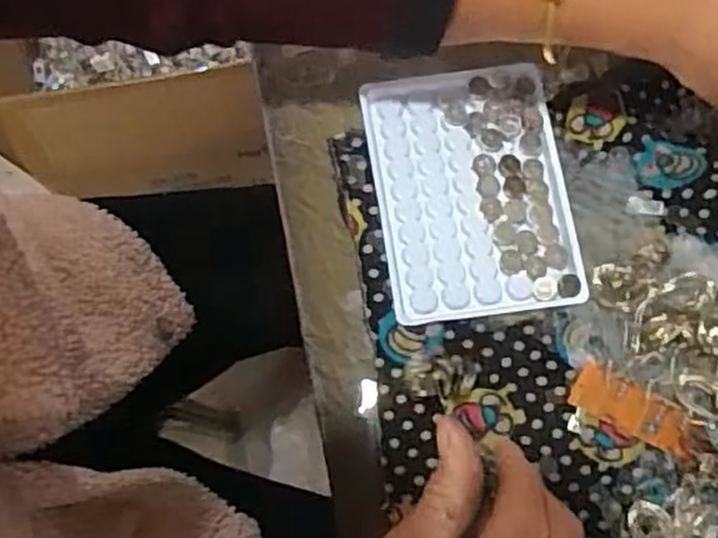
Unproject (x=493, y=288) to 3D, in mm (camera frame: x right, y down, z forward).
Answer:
(66, 9, 363)

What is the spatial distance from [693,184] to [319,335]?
0.199 meters

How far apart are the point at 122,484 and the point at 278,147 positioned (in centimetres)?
21.0

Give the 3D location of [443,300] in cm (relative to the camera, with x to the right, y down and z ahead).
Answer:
(4.1, 1.5, 36.2)

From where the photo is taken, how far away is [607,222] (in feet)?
1.238

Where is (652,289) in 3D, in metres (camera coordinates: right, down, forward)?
(0.139, 0.010, 0.352)

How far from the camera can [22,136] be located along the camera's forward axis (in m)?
0.850

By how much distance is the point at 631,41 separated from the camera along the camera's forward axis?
12.31 inches

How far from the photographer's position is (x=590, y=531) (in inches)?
13.28

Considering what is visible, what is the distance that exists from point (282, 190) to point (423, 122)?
0.265 feet

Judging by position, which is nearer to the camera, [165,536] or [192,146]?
[165,536]

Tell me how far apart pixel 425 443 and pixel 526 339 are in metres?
0.070

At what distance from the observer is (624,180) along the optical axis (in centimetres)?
38.1

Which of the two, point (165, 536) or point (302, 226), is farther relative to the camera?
point (165, 536)

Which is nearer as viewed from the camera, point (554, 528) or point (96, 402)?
point (554, 528)

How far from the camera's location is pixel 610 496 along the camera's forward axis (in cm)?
34.1

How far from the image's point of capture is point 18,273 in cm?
31.9

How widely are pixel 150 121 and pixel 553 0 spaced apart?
65.6 cm

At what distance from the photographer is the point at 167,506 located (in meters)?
0.482

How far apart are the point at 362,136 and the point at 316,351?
0.114 metres

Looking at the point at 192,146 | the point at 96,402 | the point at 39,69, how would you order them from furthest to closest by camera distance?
the point at 39,69
the point at 192,146
the point at 96,402

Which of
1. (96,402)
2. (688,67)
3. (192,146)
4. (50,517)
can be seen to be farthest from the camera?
(192,146)

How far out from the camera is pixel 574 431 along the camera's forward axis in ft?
1.140
